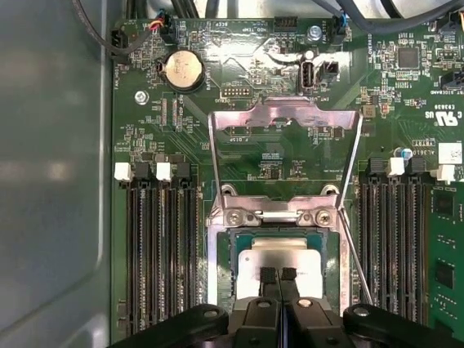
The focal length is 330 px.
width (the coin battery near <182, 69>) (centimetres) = 2.3
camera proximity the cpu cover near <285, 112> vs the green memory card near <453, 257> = cpu cover
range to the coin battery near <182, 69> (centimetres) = 17.0
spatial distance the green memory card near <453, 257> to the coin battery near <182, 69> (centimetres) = 16.3
